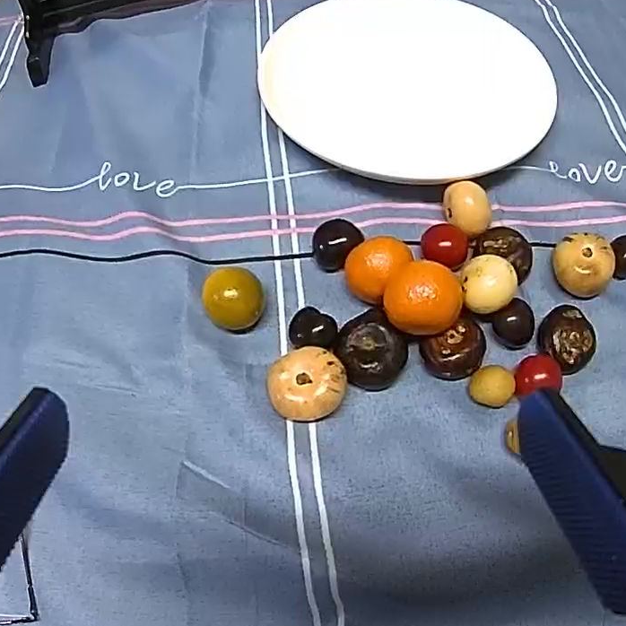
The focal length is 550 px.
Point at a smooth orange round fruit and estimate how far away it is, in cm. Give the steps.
Position in the image: (383, 256)
Opposite edges: (352, 293), (395, 238)
Size in pixels = √((395 − 352)² + (293 − 238)²) = 70 px
Physical size ≈ 4.4 cm
Depth = focal length × physical size / size in pixels = 550 × 4.4 / 70 = 34.6 cm
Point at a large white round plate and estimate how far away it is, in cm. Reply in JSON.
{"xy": [398, 86], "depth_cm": 47.3}
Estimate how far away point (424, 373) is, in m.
0.329
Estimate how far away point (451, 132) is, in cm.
43.6
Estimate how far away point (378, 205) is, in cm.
40.6
